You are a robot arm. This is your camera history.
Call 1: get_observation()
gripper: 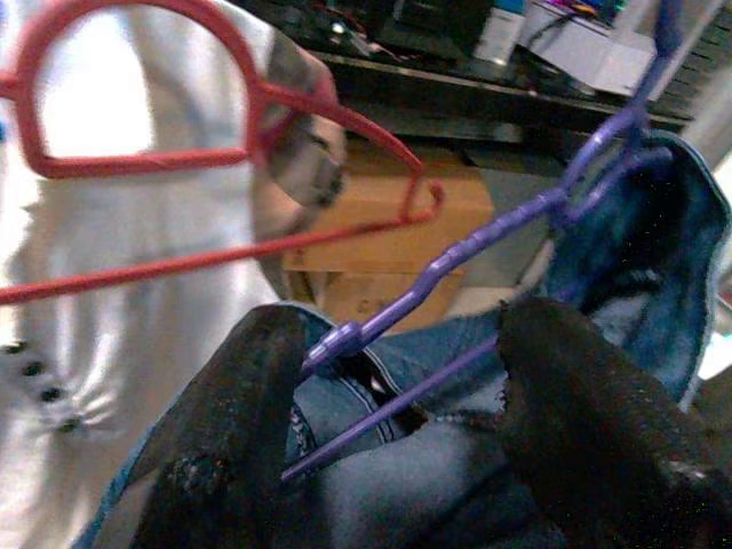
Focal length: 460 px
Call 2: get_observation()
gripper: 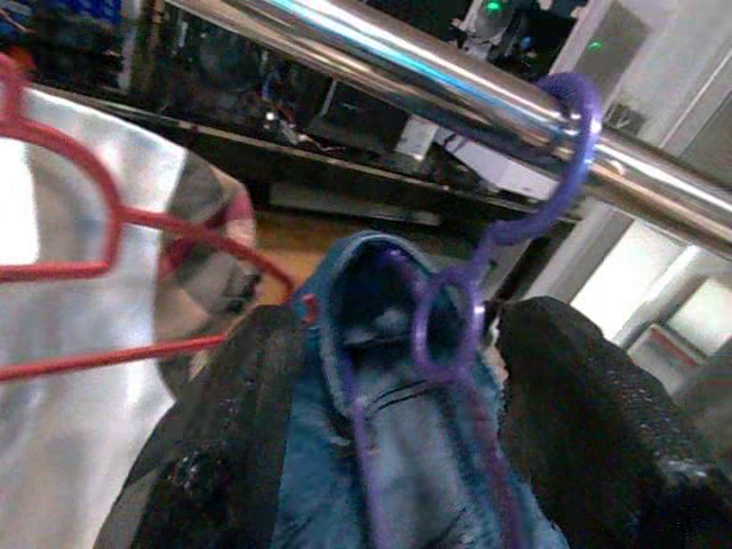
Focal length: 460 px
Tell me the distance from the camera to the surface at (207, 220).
0.298 metres
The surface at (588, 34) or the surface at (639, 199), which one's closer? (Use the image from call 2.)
The surface at (639, 199)
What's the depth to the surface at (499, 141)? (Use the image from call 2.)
0.136 metres
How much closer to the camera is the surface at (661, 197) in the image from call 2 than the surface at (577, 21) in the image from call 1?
0.759 metres
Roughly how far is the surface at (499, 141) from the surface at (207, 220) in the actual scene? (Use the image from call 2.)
0.215 metres
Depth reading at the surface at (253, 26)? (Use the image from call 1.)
0.224 metres
